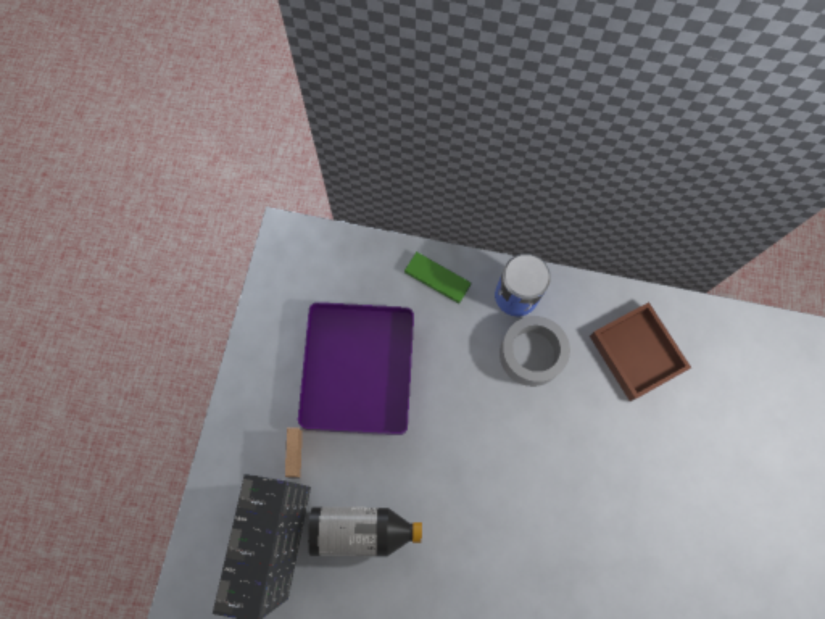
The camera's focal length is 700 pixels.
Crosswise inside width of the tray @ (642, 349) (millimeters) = 93
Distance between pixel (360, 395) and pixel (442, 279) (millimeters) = 236
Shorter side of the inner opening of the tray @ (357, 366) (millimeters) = 168
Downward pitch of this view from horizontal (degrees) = 74
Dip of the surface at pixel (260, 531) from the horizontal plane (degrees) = 0
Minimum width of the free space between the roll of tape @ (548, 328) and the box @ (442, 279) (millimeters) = 93
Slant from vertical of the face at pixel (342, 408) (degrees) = 90
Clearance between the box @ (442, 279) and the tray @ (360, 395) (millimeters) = 55
